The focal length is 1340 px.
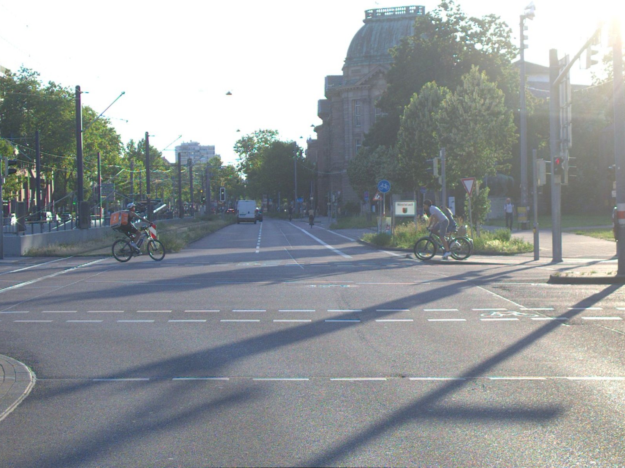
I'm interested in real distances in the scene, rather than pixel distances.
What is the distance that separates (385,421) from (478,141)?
4621 cm

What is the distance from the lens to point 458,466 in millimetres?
8087

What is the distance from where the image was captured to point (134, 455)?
8.41 m

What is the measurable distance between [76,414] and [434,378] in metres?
3.69

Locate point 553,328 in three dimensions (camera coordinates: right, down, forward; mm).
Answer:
(3067, 1202, 17103)

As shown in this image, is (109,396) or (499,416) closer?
(499,416)

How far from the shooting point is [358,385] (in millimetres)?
11670

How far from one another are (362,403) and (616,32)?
79.2 feet

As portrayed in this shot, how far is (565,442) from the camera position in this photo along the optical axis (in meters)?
8.92

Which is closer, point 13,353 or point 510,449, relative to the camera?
point 510,449

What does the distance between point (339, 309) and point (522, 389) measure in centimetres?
921

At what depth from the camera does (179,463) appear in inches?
319

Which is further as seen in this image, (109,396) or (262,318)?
(262,318)

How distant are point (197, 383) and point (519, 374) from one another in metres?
3.03

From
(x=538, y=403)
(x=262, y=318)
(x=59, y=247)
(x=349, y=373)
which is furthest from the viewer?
(x=59, y=247)

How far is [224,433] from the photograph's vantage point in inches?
363

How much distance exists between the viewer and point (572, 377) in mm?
12292

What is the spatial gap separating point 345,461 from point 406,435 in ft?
3.26

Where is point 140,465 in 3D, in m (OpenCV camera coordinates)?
(-1.03, 1.38, 8.01)

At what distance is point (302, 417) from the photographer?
32.4ft

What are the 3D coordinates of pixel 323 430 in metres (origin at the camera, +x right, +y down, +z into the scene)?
(0.07, 1.36, 9.32)

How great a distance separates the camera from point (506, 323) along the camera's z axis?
17929 millimetres

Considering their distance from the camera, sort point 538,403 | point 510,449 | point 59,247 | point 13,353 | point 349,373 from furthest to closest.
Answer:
point 59,247
point 13,353
point 349,373
point 538,403
point 510,449
